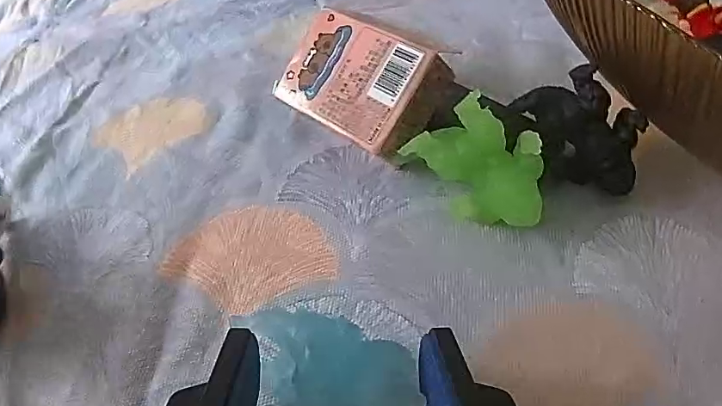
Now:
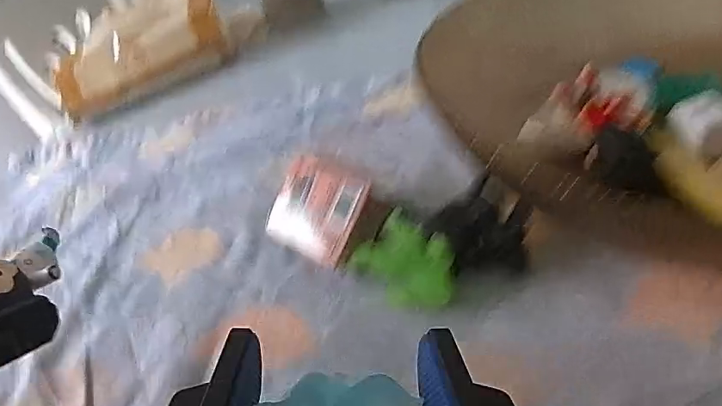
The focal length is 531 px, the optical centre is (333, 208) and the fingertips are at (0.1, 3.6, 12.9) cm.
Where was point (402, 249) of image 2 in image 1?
[474, 146]
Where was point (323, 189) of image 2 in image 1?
[362, 52]
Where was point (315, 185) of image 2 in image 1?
[350, 46]
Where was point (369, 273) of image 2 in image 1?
[423, 171]
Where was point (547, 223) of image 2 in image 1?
[658, 135]
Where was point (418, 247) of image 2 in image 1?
[498, 145]
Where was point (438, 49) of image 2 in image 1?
out of view
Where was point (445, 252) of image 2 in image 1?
[538, 153]
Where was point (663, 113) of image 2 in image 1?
out of view
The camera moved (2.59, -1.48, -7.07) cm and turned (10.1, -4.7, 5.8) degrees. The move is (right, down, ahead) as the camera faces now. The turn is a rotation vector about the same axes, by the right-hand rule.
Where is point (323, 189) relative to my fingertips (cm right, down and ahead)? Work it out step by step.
Match in image 1: (362, 52)
Lens distortion: small
Without the rotation = (362, 52) rotated by (-10.1, 4.7, -5.8) degrees = (393, 145)
Shift in x = 393 − 323 = 70 px
Pixels from centre = 393 − 333 = 60 px
Depth = (focal length × move right − pixels from centre × move ahead) ÷ shift = (531 × 2.59 − 60 × (-7.07)) ÷ 70 = (1375.29 − (-424.2)) ÷ 70 = 1799.49 ÷ 70 = 25.7 cm
Right of the camera = (x − centre x) × depth ÷ focal length = (323 − 333) × 25.7 ÷ 531 = -0.5 cm
Down from the camera = (y − centre y) × depth ÷ focal length = (189 − 208) × 25.7 ÷ 531 = -0.9 cm
From the fingertips = (right, down, depth) − fingertips = (-0.5, -0.9, 25.7) − (0.1, 3.6, 12.9) = (-0.6, -4.5, 12.8) cm
Between the fingers? no
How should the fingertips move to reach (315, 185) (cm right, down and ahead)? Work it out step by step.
Match in image 1: (350, 46)
Lens distortion: small
Without the rotation = (350, 46) rotated by (-10.1, 4.7, -5.8) degrees = (381, 140)
Shift in x = 381 − 315 = 66 px
Pixels from centre = 381 − 333 = 48 px
Depth = (focal length × move right − pixels from centre × move ahead) ÷ shift = (531 × 2.59 − 48 × (-7.07)) ÷ 66 = (1375.29 − (-339.36)) ÷ 66 = 1714.65 ÷ 66 = 26.0 cm
Right of the camera = (x − centre x) × depth ÷ focal length = (315 − 333) × 26.0 ÷ 531 = -0.9 cm
Down from the camera = (y − centre y) × depth ÷ focal length = (185 − 208) × 26.0 ÷ 531 = -1.1 cm
From the fingertips = (right, down, depth) − fingertips = (-0.9, -1.1, 26.0) − (0.1, 3.6, 12.9) = (-1.0, -4.7, 13.1) cm
Between the fingers? no
